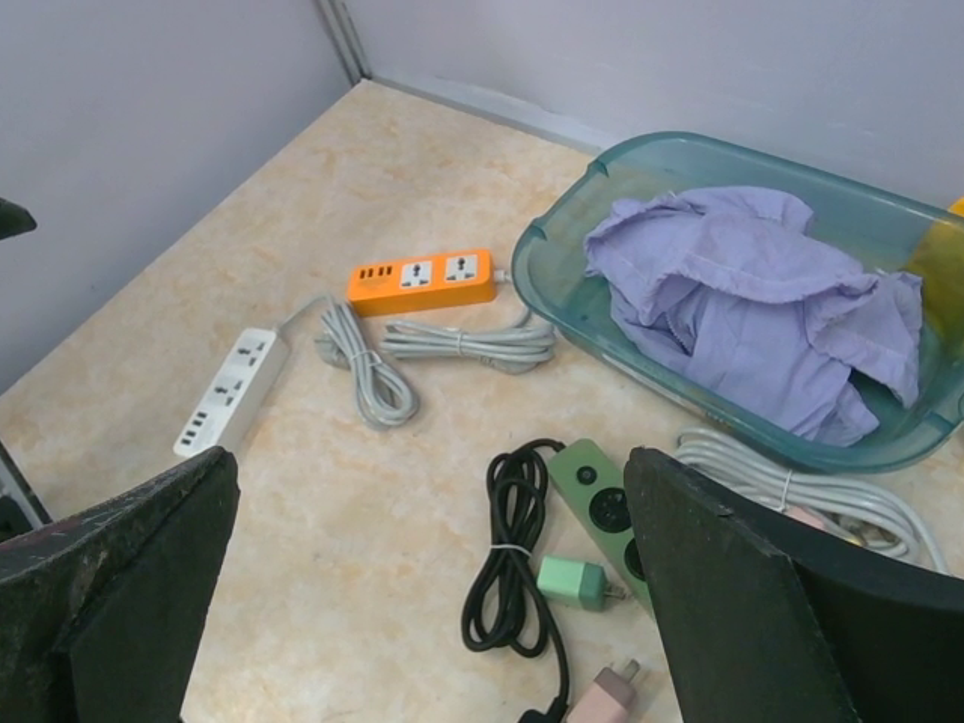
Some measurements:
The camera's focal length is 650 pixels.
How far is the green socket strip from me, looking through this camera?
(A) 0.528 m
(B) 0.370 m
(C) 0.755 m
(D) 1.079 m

(A) 0.528 m

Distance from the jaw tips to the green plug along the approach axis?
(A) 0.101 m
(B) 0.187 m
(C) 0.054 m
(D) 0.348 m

(A) 0.101 m

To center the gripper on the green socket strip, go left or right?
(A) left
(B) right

(B) right

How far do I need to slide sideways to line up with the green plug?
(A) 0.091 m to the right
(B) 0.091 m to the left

(A) 0.091 m to the right

